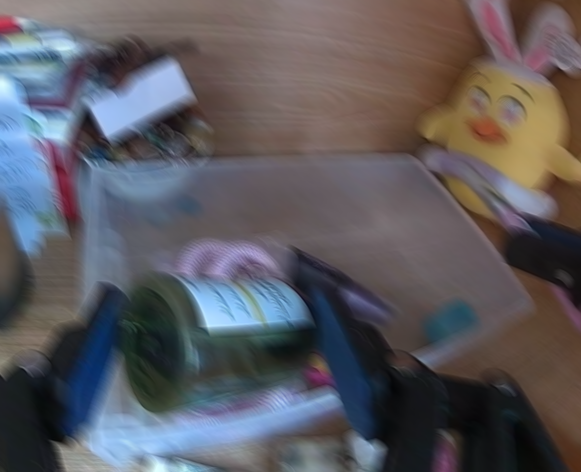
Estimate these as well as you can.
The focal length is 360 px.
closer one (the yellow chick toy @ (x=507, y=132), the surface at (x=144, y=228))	the surface at (x=144, y=228)
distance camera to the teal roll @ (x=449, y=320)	0.233m
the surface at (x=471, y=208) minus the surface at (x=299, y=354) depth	0.263m
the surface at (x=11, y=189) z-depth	0.192m
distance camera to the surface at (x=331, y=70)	0.339m
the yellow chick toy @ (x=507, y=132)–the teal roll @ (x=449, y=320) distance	0.212m
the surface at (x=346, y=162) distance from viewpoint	0.264m
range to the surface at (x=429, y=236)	0.289m
